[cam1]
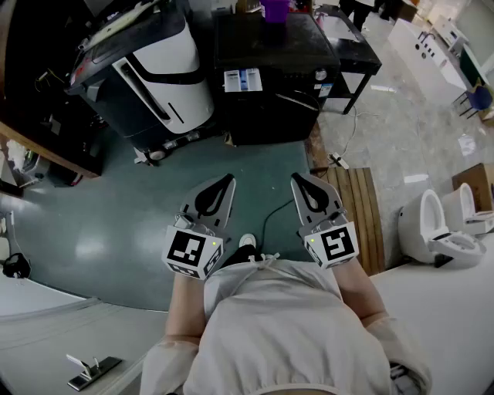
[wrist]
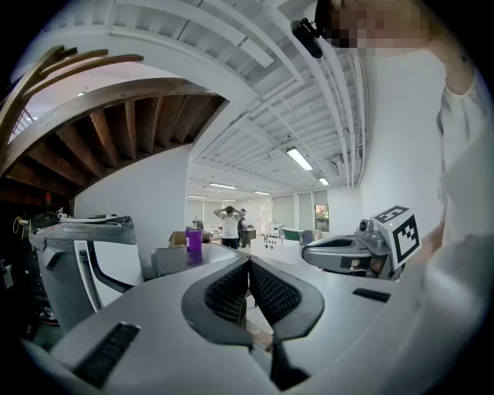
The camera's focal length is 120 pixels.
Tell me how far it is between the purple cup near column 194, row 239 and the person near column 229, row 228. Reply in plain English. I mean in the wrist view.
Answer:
Taking depth into account, the purple cup near column 194, row 239 and the person near column 229, row 228 are 1.84m apart.
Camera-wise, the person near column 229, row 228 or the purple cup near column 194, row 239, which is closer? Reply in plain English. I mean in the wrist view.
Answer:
Comparing how far the person near column 229, row 228 and the purple cup near column 194, row 239 are from the camera, the nearer is the purple cup.
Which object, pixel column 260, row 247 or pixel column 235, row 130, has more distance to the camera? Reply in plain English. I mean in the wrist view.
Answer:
Between pixel column 260, row 247 and pixel column 235, row 130, the greater distance from the camera belongs to pixel column 260, row 247.
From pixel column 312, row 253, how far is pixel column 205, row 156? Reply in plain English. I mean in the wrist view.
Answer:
The distance of pixel column 312, row 253 from pixel column 205, row 156 is about 3.12m.
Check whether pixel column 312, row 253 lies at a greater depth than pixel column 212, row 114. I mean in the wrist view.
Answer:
No
